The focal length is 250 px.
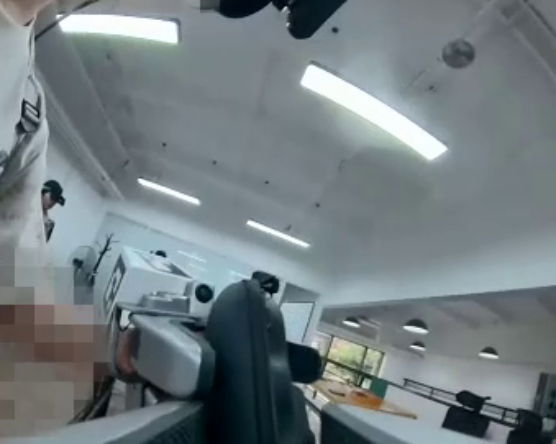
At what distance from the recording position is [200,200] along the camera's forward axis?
5.611m

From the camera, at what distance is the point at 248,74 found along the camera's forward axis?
2.731 metres

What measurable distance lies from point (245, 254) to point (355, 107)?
4165mm

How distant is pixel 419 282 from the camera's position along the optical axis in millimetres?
2819

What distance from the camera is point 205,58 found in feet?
8.548

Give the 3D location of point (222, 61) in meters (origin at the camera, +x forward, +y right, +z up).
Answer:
(2.619, -0.585, 1.812)

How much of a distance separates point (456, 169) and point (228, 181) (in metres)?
3.702

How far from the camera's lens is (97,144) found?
14.182ft

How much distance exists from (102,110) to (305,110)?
3.167 metres

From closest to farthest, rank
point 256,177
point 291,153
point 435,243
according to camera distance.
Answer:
point 435,243
point 291,153
point 256,177

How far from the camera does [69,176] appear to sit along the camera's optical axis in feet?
13.013

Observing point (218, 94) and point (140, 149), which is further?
point (140, 149)

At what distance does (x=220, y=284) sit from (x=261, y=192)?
2.103 meters

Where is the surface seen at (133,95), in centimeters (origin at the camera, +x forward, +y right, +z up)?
(322.2, -200.8, 190.9)

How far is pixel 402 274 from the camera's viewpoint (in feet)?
10.487

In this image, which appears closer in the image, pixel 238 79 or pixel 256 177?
pixel 238 79

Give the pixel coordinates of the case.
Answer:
(255, 420)

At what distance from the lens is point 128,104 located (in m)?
3.374
